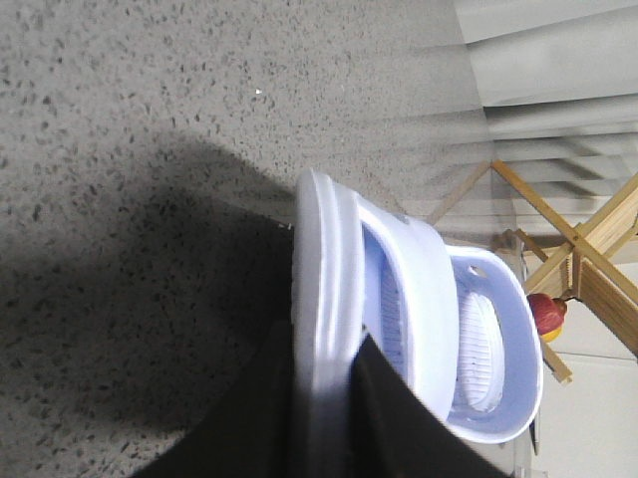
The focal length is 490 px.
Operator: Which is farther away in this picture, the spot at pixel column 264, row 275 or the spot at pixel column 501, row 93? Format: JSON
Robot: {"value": "spot at pixel column 501, row 93"}
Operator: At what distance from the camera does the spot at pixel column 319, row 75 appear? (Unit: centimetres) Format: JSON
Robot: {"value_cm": 26.6}
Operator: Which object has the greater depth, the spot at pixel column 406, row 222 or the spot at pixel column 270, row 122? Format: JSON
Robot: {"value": "spot at pixel column 270, row 122"}
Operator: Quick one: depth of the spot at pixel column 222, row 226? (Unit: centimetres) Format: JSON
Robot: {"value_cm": 19.2}
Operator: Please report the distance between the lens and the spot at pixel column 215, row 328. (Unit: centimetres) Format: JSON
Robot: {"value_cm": 18.9}
